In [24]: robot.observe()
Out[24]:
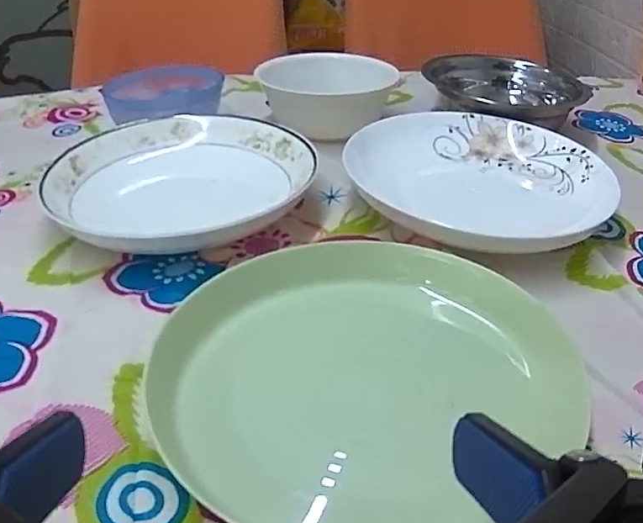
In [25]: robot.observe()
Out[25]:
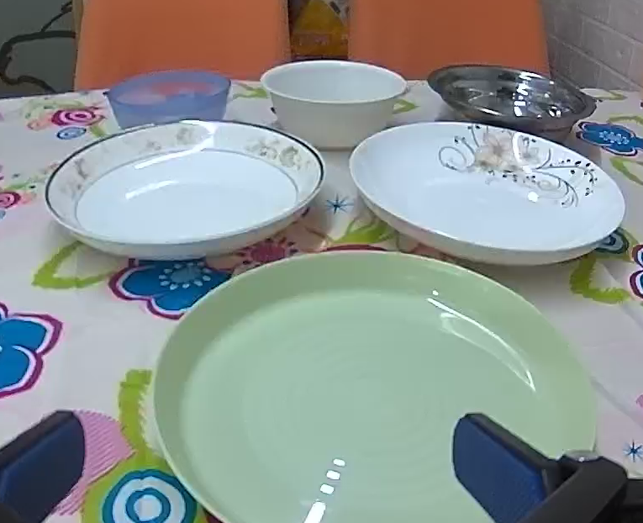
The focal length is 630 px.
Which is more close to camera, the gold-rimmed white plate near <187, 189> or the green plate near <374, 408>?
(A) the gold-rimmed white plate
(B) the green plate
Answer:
B
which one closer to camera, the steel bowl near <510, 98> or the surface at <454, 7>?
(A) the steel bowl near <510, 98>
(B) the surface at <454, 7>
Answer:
A
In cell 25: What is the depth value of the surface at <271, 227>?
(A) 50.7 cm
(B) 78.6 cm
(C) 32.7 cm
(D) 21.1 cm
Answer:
C
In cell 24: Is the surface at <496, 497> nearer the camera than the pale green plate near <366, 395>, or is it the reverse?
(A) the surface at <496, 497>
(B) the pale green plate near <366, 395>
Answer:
A
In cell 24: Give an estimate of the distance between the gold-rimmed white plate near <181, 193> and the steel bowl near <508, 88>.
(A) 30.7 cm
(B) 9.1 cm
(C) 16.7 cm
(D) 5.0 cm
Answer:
A
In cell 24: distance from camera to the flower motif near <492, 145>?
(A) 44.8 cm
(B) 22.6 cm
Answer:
A
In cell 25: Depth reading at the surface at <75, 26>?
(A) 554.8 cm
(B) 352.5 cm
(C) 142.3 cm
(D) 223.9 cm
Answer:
C
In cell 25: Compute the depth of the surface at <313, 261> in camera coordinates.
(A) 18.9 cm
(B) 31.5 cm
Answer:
B
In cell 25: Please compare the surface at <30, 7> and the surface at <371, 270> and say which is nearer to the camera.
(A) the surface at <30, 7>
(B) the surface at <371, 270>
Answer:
B
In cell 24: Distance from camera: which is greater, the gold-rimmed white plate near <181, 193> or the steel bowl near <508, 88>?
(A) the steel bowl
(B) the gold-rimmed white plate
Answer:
A
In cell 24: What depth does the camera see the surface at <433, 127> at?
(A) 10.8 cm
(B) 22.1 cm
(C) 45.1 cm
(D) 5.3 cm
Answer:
C
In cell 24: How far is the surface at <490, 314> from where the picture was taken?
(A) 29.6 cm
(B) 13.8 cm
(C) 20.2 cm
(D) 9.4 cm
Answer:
A
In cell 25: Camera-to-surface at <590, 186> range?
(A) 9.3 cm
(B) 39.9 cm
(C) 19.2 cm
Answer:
B
